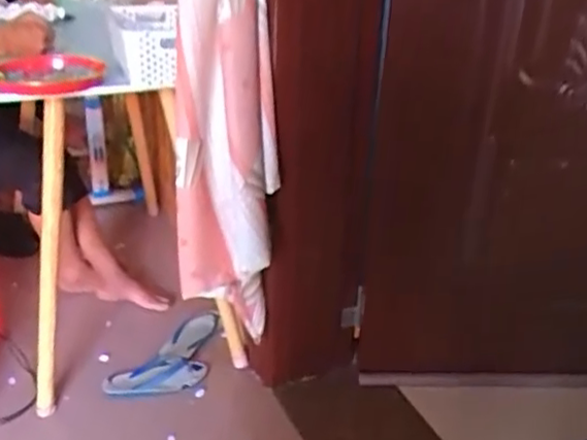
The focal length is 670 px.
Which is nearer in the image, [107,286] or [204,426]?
[204,426]

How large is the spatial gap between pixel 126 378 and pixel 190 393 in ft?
0.526

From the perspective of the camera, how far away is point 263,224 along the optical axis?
4.284 ft

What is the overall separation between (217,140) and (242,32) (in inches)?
7.72

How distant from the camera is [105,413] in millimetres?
1566

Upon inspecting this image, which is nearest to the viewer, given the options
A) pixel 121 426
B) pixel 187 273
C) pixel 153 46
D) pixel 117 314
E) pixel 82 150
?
pixel 153 46

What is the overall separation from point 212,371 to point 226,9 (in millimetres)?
885

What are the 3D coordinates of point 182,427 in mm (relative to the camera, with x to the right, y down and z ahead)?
(-261, 486, 1569)

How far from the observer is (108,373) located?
64.88 inches

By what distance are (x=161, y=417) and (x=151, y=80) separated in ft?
2.609

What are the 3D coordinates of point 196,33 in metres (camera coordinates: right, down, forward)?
(-0.171, -0.329, 1.178)

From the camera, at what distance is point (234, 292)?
1.505 meters

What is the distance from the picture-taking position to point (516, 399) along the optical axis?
167.6cm

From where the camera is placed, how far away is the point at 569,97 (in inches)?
47.82

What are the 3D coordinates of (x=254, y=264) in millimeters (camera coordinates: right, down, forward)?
(-78, 88, 1323)

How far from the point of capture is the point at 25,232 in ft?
6.547

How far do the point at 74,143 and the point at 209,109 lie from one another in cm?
137.5

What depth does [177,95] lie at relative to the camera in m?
1.244

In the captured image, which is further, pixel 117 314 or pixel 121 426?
pixel 117 314

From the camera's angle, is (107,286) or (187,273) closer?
(187,273)

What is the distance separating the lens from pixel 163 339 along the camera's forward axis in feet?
5.640

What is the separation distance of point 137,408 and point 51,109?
723 mm

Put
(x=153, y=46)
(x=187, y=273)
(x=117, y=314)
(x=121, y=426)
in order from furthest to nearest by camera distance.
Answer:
(x=117, y=314) > (x=121, y=426) > (x=187, y=273) > (x=153, y=46)
